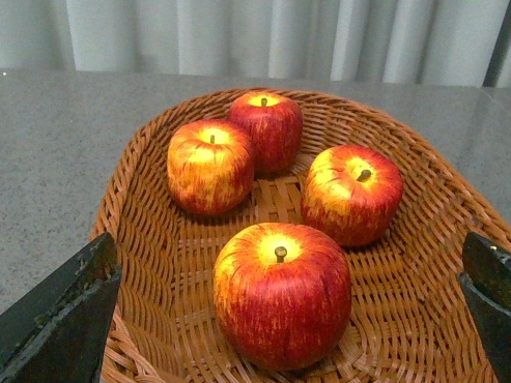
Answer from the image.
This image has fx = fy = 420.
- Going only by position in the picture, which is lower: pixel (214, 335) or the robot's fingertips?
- pixel (214, 335)
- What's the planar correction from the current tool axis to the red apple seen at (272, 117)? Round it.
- right 1 centimetre; down 8 centimetres
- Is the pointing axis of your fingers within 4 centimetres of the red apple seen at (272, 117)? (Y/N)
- N
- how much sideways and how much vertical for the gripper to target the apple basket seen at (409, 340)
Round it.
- right 9 centimetres; down 14 centimetres
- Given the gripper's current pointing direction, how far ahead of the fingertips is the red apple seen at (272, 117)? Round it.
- 23 centimetres
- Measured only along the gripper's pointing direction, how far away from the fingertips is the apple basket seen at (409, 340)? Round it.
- 7 centimetres
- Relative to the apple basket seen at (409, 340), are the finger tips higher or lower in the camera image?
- higher
